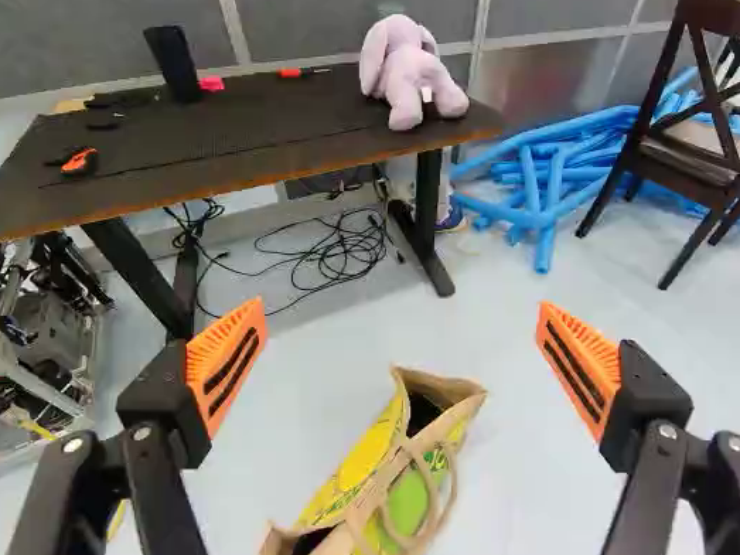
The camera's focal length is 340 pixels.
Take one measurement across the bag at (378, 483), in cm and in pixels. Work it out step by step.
Physical size ≈ 23.7 cm
Endpoints: (346, 458), (438, 529)
Size in pixels = √((438 - 346)² + (529 - 458)²) = 116 px
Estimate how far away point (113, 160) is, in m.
0.66
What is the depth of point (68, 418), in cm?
80.9
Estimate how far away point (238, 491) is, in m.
0.80
